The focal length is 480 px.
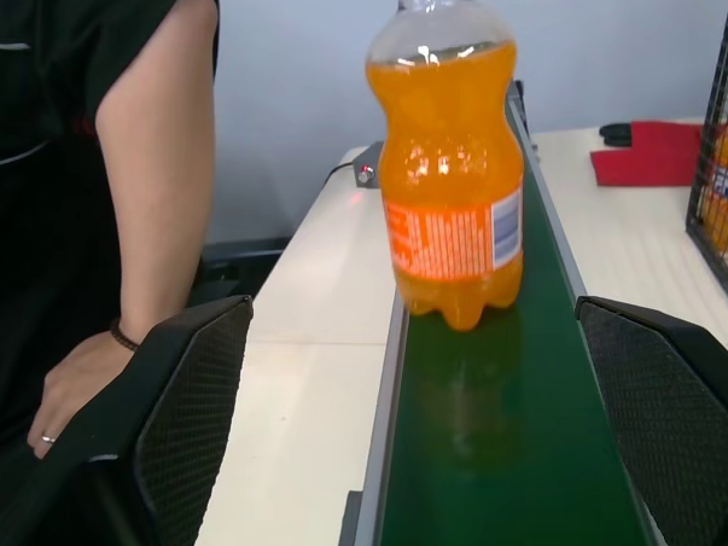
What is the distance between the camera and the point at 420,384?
7.78 inches

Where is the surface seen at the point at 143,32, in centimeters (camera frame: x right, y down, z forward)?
(-16.0, -17.4, 34.4)

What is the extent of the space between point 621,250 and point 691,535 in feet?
1.140

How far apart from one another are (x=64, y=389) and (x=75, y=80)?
25.5 centimetres

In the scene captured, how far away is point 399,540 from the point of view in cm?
14.7

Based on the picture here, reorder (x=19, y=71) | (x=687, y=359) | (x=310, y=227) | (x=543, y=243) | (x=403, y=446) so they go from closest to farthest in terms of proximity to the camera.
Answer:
(x=687, y=359), (x=403, y=446), (x=543, y=243), (x=19, y=71), (x=310, y=227)

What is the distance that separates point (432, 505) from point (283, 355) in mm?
224

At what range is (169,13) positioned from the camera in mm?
347

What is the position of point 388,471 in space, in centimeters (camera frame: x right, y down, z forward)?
(0.8, 7.0, 16.8)

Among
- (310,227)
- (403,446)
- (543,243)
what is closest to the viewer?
(403,446)

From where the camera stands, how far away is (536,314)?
0.713 feet

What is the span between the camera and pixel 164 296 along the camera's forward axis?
43.7cm

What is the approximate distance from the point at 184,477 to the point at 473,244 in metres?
0.154

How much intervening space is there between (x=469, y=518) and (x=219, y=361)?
0.105 meters

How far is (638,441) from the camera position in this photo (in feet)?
0.262

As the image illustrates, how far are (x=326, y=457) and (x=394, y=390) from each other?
0.100 meters

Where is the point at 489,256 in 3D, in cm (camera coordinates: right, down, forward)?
(5.3, -0.7, 20.1)

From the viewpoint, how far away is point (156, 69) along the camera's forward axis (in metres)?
0.355

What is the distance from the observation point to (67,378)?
1.371 feet

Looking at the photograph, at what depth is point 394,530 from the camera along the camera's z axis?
0.149 metres

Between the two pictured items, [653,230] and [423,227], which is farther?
[653,230]

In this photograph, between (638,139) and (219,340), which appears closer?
(219,340)

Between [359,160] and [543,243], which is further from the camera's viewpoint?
[359,160]
